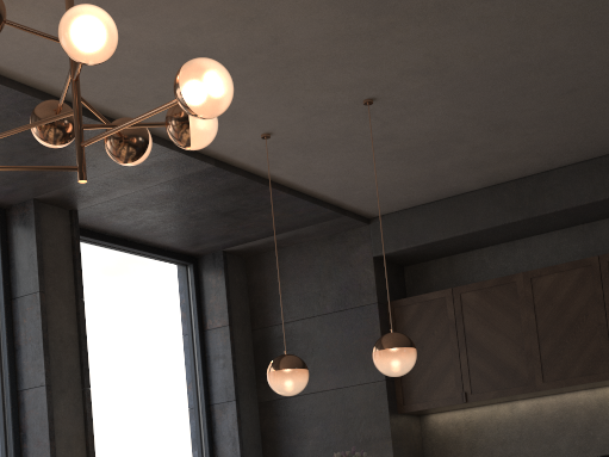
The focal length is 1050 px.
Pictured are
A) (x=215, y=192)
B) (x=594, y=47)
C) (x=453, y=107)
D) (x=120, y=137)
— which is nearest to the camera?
(x=120, y=137)

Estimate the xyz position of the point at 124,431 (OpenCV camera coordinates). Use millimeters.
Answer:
(-1287, 1439, 7482)

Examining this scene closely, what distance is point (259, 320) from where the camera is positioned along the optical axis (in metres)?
8.57

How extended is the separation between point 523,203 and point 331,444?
2.32 m

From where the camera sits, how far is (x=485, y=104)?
6179mm

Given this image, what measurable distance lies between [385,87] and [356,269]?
2.52 meters

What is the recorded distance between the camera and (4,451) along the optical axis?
21.6 ft

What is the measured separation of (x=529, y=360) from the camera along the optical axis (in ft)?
24.1

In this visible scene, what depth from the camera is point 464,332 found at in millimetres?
7672

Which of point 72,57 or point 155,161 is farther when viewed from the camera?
point 155,161

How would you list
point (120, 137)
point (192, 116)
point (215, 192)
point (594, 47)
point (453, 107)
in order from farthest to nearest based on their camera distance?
point (215, 192)
point (453, 107)
point (594, 47)
point (120, 137)
point (192, 116)

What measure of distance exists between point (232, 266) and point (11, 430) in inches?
99.6

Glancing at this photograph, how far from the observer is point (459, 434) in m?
7.91

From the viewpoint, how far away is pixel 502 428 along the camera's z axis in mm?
7719

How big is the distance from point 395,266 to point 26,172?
10.0ft

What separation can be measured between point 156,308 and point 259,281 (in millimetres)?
939

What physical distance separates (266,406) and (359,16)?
13.5 feet

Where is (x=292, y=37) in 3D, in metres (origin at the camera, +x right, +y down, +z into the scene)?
(-0.05, -0.89, 5.21)

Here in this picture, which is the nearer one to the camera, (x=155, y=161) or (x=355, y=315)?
(x=155, y=161)

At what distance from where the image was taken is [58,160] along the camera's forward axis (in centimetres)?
635

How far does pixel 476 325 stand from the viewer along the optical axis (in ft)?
25.1

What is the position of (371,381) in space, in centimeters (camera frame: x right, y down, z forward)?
(50, 114, 788)
